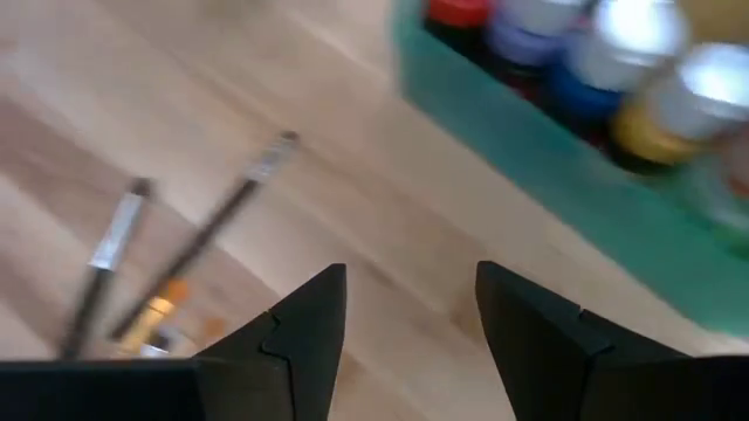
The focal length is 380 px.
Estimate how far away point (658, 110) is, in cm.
14.2
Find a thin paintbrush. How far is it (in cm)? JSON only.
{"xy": [261, 168], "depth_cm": 21.4}
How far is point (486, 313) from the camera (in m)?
0.097
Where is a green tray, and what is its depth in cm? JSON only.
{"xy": [644, 232], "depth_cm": 17.0}
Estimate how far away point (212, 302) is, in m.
0.195
